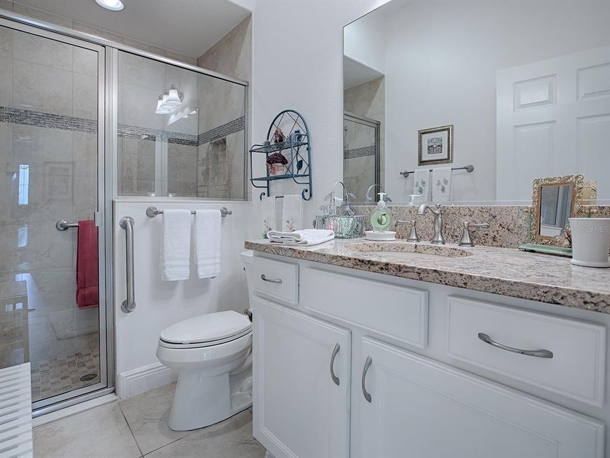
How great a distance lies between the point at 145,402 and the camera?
181cm

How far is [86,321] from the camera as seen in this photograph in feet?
6.03

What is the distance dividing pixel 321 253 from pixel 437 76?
925 millimetres

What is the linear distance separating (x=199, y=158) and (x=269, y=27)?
0.96m

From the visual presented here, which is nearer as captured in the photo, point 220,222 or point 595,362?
point 595,362

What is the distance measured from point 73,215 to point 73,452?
1098 millimetres

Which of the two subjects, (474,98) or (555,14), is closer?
(555,14)

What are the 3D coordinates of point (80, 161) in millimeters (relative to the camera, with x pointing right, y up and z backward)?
(-1186, 354, -1790)

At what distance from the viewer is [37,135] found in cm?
170

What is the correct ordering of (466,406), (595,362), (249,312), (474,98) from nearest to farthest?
1. (595,362)
2. (466,406)
3. (474,98)
4. (249,312)

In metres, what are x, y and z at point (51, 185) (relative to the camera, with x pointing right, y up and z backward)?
(-1.29, 0.22, -1.73)

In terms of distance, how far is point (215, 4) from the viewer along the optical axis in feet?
7.35

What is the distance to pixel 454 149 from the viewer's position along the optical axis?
133 centimetres

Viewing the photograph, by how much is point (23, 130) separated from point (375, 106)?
5.65ft

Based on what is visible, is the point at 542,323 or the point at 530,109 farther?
the point at 530,109

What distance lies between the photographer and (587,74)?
102cm

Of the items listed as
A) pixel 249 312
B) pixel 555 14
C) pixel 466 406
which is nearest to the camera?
pixel 466 406

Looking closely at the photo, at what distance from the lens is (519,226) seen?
1154mm

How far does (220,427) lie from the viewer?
1.61m

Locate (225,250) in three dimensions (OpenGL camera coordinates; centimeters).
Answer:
(-53, -14, -227)

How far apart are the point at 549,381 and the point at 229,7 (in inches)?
102

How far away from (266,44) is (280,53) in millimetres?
193

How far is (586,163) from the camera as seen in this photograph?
3.34 feet
